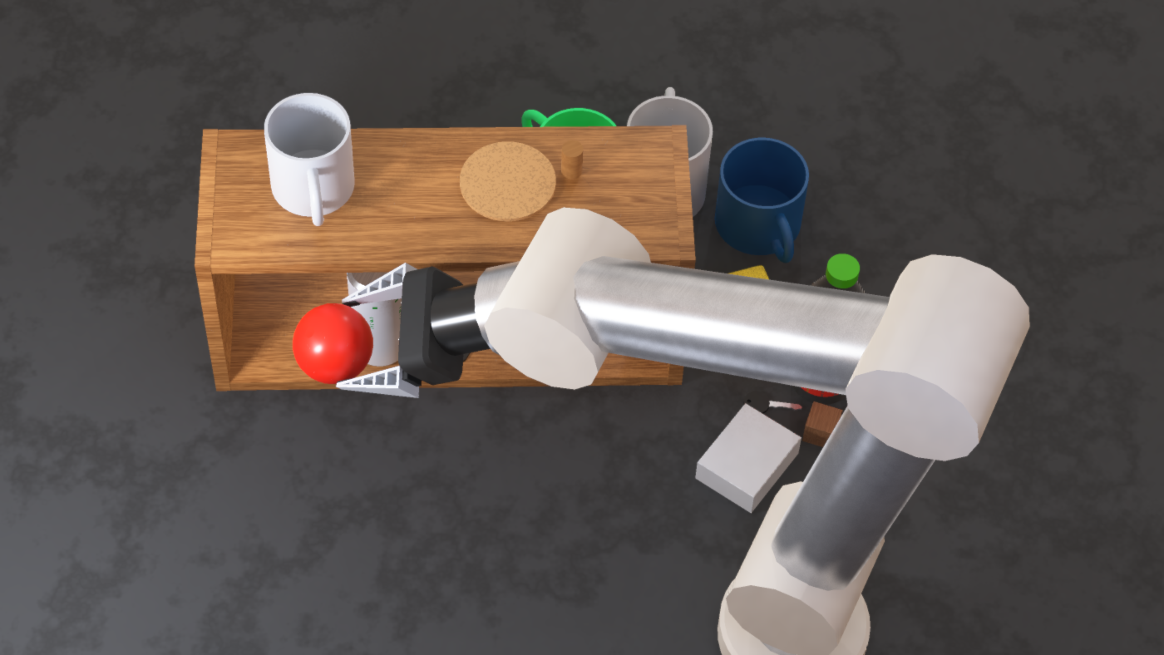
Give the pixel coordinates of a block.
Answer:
(821, 423)

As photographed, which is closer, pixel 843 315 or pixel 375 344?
pixel 843 315

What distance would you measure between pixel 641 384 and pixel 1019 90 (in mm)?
555

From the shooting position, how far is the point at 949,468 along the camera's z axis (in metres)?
2.47

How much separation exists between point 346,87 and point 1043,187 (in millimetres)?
736

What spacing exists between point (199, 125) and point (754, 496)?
0.72 metres

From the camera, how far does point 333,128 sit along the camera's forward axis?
7.728 feet

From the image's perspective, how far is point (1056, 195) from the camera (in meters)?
2.66

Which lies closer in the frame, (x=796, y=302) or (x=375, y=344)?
(x=796, y=302)

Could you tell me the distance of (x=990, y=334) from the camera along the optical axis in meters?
1.89

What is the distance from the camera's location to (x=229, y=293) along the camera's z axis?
2.50 m

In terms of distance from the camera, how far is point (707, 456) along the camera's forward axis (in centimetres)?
243.7

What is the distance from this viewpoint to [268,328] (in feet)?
8.28

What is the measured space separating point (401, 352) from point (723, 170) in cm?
49.6

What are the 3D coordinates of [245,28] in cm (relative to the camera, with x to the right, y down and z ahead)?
(-36.0, -32.0, 275.1)

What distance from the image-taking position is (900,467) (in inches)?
78.54

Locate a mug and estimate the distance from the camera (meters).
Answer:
[762, 197], 2.641 meters

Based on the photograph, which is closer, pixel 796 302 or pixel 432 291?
pixel 796 302

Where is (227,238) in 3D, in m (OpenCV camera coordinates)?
(-0.322, -0.081, 2.339)
